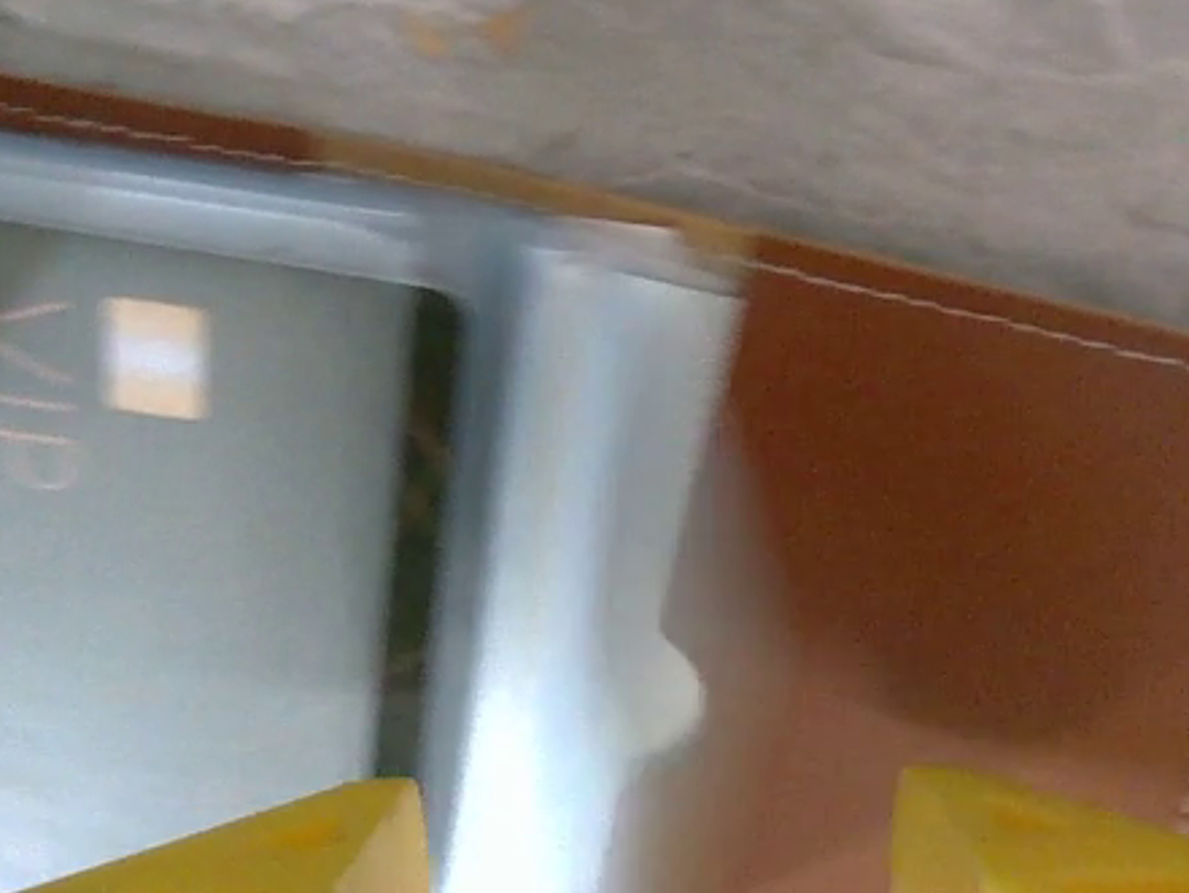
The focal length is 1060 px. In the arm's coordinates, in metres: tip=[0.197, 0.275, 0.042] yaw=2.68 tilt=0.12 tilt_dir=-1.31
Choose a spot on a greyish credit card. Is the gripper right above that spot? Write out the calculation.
Greyish credit card: at (168, 457)
Spot straight below the gripper: (674, 678)
Error right in the picture ≈ -0.049 m
Error up in the picture ≈ 0.028 m
Picture right, in the arm's axes = (cos(yaw), sin(yaw)) = (cos(2.68), sin(2.68)) = (-0.895, 0.445)
Picture up, in the arm's axes = (-sin(yaw), cos(yaw)) = (-0.445, -0.895)
Move = error right · picture right + error up · picture up = -0.049 · (-0.895, 0.445) + 0.028 · (-0.445, -0.895) = (0.031, -0.047) m
New position = tip + move = (0.197, 0.275) + (0.031, -0.047) = (0.228, 0.228) m
Distance to move = √(0.031² + (-0.047)²) = 0.056 m
Lined up (within 0.02 m)? 0.056 ≥ 0.02, so no
